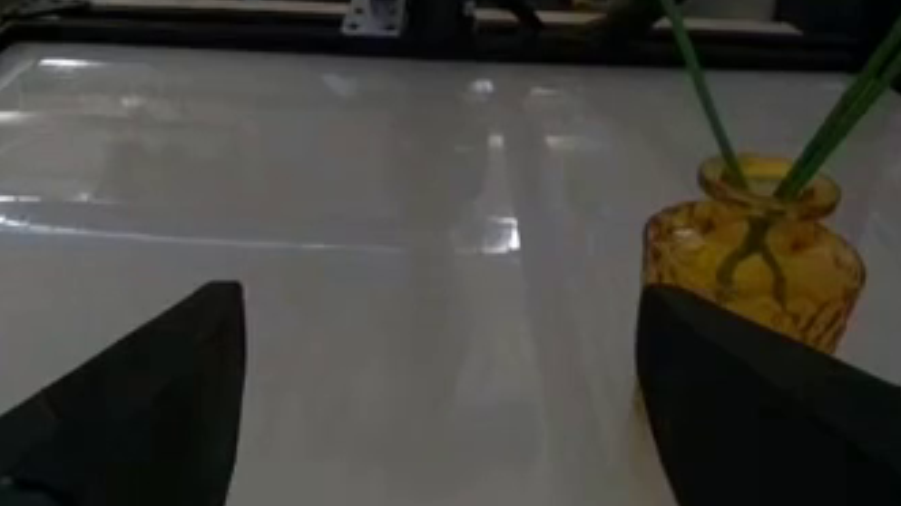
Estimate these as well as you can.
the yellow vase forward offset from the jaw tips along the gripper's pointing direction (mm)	166
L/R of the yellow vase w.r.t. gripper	right
